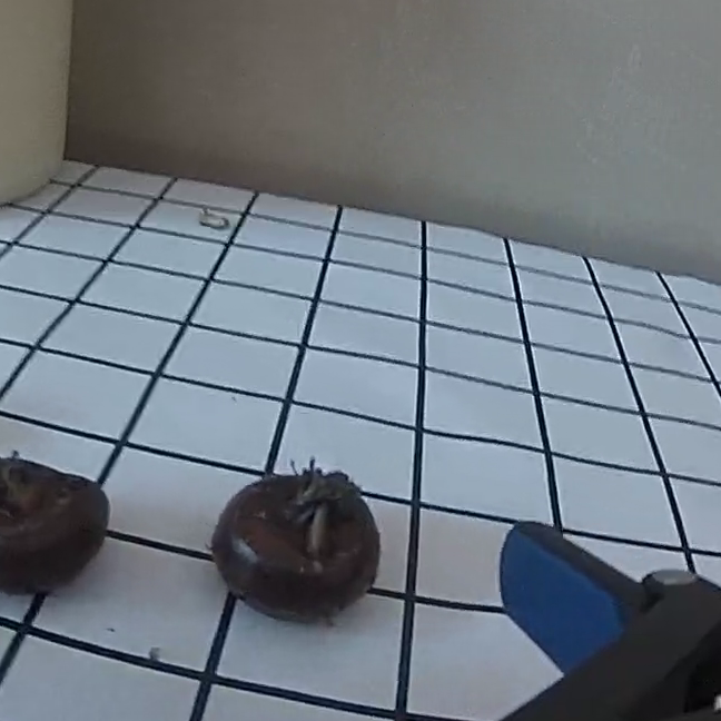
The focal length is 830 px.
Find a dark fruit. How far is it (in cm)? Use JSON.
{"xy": [297, 543], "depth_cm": 19.8}
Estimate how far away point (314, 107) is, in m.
0.458
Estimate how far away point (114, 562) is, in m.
0.216
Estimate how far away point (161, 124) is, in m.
0.478
